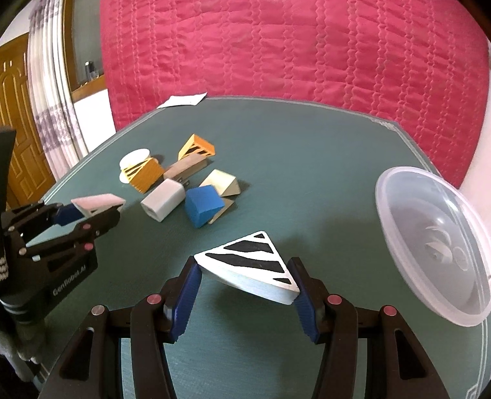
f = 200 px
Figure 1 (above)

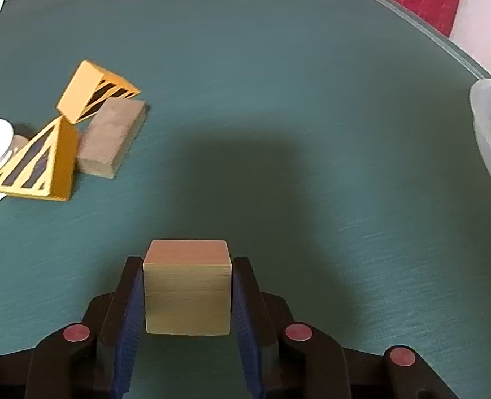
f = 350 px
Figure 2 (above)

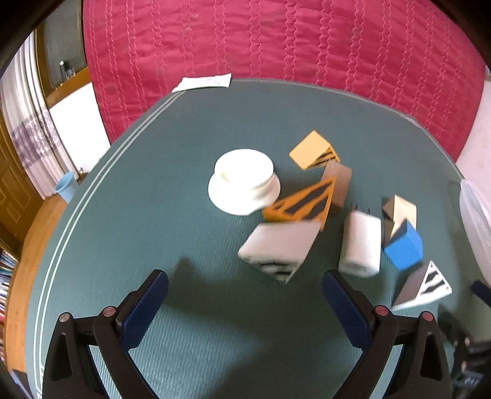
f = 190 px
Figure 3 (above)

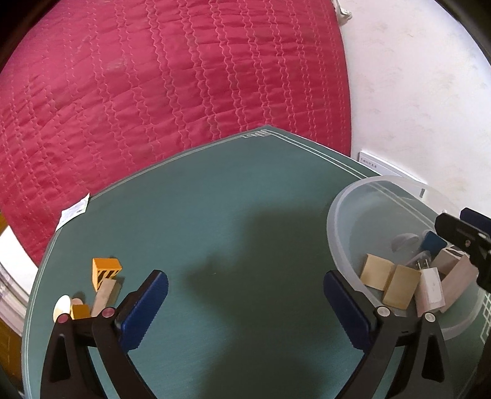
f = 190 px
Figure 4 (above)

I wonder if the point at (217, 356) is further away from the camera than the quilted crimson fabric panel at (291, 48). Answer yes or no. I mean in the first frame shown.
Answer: no
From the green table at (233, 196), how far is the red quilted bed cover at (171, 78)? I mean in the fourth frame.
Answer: They're about 449 millimetres apart.
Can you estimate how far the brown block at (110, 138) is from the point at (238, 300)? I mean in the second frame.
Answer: Roughly 133 millimetres.
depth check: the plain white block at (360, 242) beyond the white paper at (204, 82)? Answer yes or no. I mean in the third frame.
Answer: no
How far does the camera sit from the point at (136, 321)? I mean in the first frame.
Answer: 55 millimetres from the camera.
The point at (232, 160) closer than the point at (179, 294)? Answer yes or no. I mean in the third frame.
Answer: no
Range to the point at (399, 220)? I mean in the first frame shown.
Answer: The point at (399, 220) sits about 182 millimetres away.
